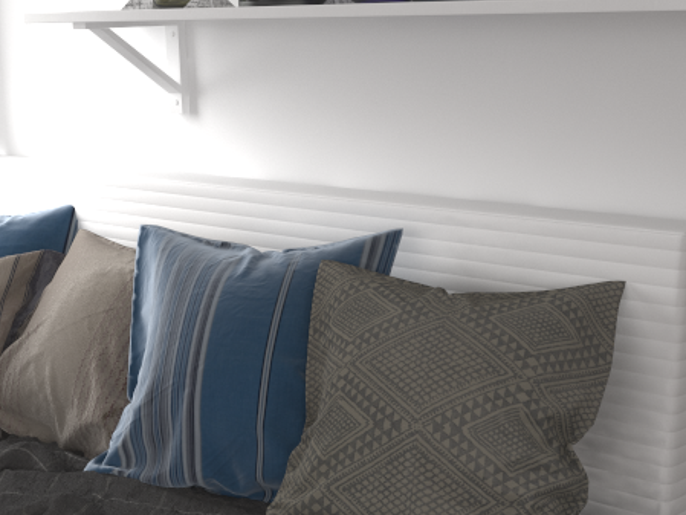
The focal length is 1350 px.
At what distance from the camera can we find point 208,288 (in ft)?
7.46

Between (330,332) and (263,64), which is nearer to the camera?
(330,332)

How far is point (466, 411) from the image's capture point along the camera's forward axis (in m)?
1.92

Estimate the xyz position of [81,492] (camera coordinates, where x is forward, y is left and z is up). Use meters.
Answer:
(2.26, 0.44, -0.40)

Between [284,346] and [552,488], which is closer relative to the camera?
[552,488]

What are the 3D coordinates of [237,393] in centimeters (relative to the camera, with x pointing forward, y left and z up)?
(218, 17, -22)

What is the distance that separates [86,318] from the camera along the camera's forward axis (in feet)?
8.21

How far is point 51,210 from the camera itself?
2.99 m

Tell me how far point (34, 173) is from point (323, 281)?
112cm

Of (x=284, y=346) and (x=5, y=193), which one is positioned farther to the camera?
(x=5, y=193)

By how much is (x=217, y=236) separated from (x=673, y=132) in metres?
0.95

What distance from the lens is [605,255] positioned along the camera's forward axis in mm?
2073

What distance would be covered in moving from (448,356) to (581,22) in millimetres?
603

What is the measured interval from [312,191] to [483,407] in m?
0.73

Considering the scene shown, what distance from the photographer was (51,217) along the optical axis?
2966 mm

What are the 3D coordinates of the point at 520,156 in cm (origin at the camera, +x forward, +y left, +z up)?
(230, -30, 17)

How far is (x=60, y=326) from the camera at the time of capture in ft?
8.30

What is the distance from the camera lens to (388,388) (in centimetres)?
197

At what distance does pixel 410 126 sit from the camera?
8.07 ft

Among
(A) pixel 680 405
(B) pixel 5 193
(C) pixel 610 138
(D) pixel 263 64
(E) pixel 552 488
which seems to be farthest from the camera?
(B) pixel 5 193

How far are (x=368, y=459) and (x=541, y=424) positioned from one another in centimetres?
25

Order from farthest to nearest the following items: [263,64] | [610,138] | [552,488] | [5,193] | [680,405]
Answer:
1. [5,193]
2. [263,64]
3. [610,138]
4. [680,405]
5. [552,488]

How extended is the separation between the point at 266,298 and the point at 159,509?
385 millimetres
